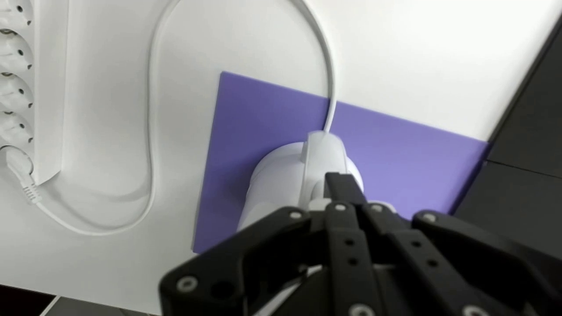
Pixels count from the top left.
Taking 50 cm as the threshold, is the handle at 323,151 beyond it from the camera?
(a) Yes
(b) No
b

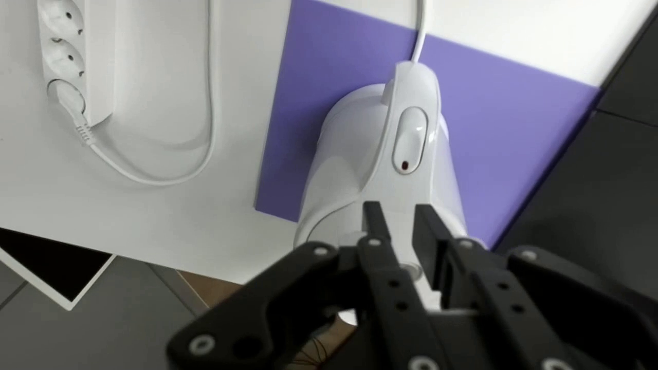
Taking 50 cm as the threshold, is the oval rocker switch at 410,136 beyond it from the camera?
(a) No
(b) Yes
a

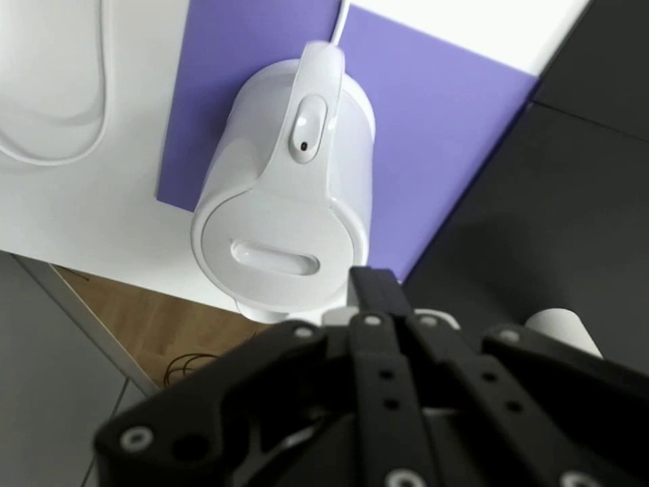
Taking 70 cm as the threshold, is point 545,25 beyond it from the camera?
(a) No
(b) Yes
a

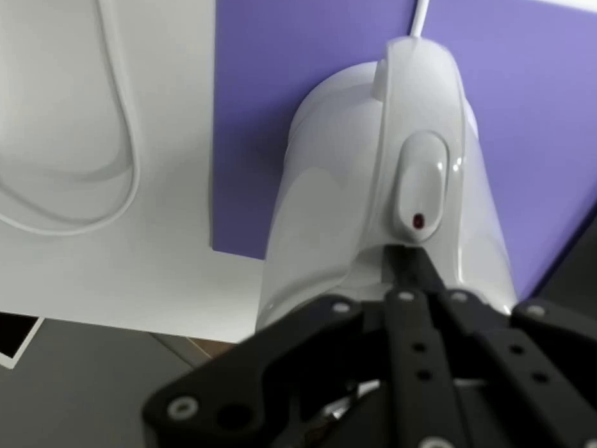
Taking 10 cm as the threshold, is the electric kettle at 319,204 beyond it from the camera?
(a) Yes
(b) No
a

